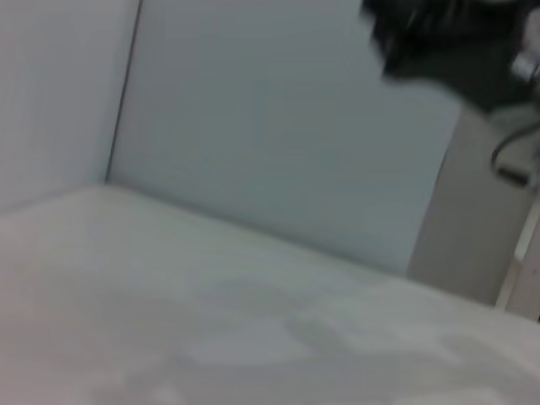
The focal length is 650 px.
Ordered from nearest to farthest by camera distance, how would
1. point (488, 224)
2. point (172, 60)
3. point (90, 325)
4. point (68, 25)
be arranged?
point (90, 325) → point (68, 25) → point (172, 60) → point (488, 224)

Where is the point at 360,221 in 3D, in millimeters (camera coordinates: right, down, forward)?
(97, 21, 701)

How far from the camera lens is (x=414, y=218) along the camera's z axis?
693 millimetres

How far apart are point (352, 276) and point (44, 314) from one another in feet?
1.141

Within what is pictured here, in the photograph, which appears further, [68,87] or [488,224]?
[488,224]

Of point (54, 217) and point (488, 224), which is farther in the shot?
point (488, 224)

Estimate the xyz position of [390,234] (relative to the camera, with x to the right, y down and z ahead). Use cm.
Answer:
(12.9, 3.5, 70.3)

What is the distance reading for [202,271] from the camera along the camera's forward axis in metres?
0.606

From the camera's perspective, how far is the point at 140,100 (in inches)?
27.64

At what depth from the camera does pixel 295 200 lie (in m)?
0.703

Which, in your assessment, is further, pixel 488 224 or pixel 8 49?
pixel 488 224

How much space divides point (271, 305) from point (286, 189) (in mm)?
162

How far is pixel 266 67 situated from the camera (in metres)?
0.677

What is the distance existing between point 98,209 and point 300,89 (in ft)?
0.804

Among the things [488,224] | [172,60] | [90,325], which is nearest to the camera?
[90,325]

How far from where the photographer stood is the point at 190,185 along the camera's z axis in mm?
716

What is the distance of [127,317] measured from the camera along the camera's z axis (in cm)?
48.3

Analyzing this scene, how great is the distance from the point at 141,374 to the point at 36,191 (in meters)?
0.266

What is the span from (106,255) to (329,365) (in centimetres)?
22.5

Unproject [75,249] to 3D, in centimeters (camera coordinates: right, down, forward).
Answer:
(-17.4, 4.2, 57.9)

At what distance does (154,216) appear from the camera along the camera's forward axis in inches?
27.81

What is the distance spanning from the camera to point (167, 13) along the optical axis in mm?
679

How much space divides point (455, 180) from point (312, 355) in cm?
110.2
